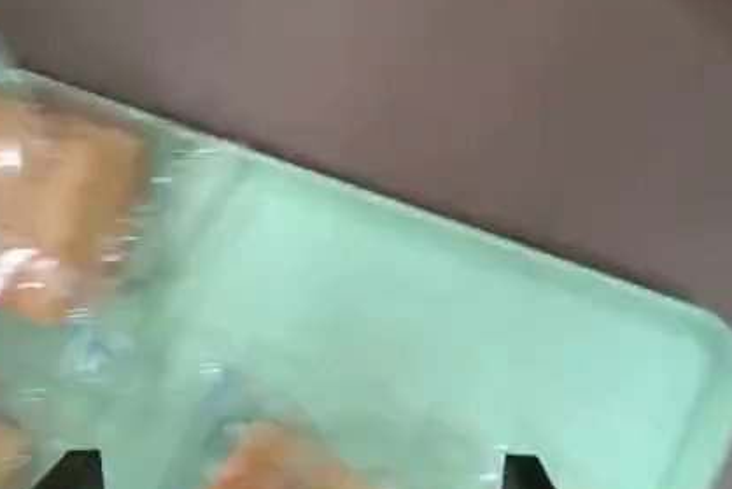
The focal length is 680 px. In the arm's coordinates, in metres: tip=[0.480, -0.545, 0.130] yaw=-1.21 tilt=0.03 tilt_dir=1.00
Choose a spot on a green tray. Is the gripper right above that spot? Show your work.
Green tray: at (358, 302)
Going straight down, the gripper lands at: (333, 332)
Error right in the image ~ 0.010 m
Error up in the image ~ 0.012 m
Image right, in the arm's axes = (cos(yaw), sin(yaw)) = (cos(-1.21), sin(-1.21)) = (0.353, -0.936)
Image up, in the arm's axes = (-sin(yaw), cos(yaw)) = (0.936, 0.353)
Move = error right * image right + error up * image up = 0.010 * (0.353, -0.936) + 0.012 * (0.936, 0.353) = (0.015, -0.005) m
Goal = tip + move = (0.480, -0.545) + (0.015, -0.005) = (0.495, -0.550) m
Length of the move = sqrt(0.015**2 + (-0.005)**2) = 0.016 m
Lined up (within 0.02 m)? 0.016 < 0.02, so yes
